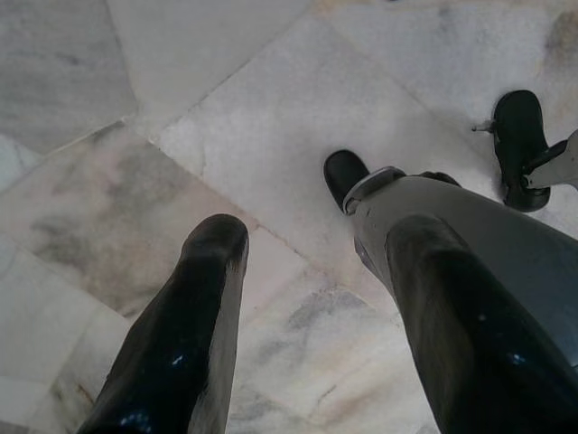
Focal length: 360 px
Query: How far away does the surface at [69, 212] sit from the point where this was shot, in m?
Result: ~0.612 meters.
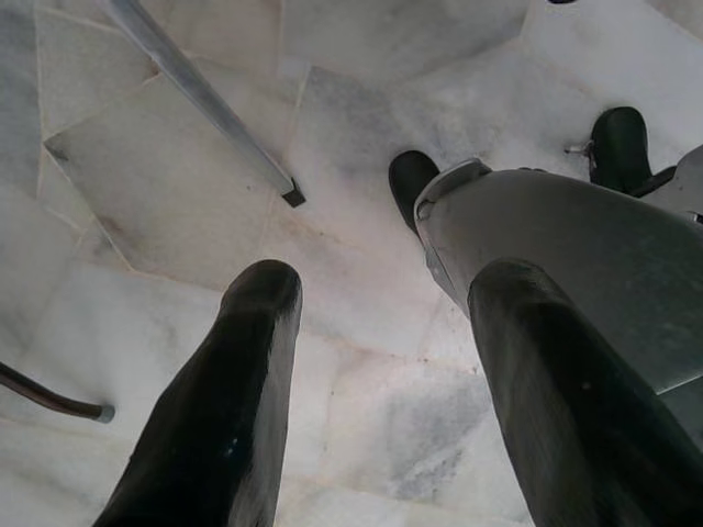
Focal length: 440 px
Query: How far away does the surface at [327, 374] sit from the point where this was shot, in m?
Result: ~0.635 meters.
